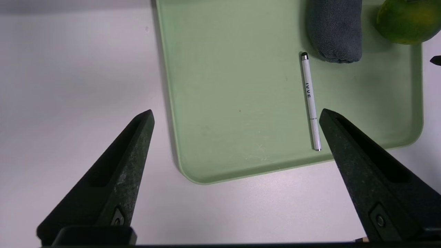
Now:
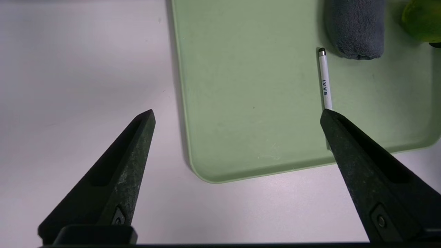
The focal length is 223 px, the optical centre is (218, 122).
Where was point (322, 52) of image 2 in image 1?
[305, 56]
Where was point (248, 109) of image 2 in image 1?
[235, 112]
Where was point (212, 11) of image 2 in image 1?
[198, 18]
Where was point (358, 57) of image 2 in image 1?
[339, 61]
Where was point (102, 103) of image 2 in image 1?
[92, 108]
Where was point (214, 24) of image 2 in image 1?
[200, 31]
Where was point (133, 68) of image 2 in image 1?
[122, 74]
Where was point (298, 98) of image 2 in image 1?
[282, 101]
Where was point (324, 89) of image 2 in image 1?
[308, 92]
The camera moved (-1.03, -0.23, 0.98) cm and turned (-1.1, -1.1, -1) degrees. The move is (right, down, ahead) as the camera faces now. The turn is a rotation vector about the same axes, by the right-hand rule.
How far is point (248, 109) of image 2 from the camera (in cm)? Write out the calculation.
Match in image 1: (235, 112)
Lens distortion: small
Without the rotation = (235, 112) rotated by (1.1, 1.1, 1) degrees = (240, 108)
Shift in x = 240 − 248 = -8 px, too small to triangulate
Depth ≈ 28.5 cm
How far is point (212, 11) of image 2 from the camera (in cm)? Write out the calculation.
Match in image 1: (198, 18)
Lens distortion: small
Without the rotation = (198, 18) rotated by (1.1, 1.1, 1) degrees = (204, 13)
Shift in x = 204 − 212 = -8 px, too small to triangulate
Depth ≈ 26.7 cm
